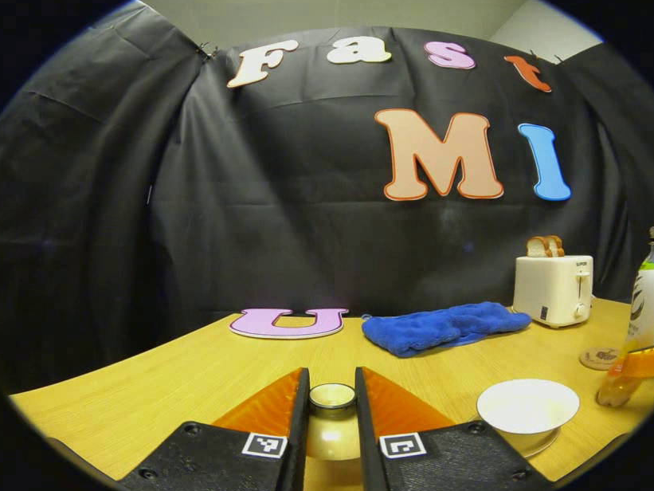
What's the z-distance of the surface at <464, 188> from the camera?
60.4 cm
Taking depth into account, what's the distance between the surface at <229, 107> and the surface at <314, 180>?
44.3 cm
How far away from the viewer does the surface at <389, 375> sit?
28.4 cm
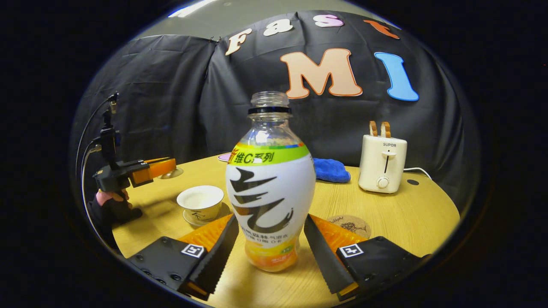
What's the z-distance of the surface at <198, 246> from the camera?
6.3 cm
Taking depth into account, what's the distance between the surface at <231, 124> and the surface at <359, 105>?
84.9 cm
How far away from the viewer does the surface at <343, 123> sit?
56.2 cm
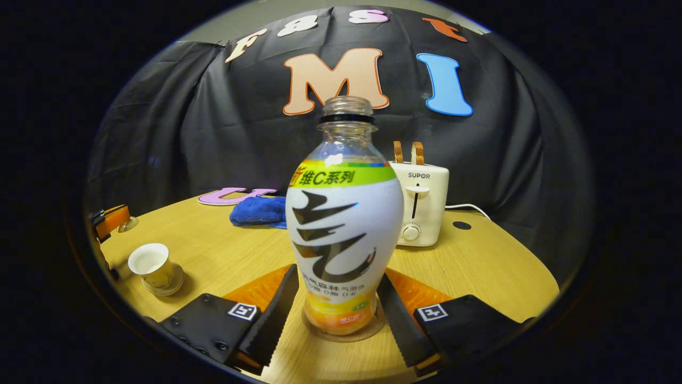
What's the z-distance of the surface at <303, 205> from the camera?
7.5 cm
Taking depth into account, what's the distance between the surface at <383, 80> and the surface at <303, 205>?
60.6 cm
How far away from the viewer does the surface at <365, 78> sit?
46.2 cm
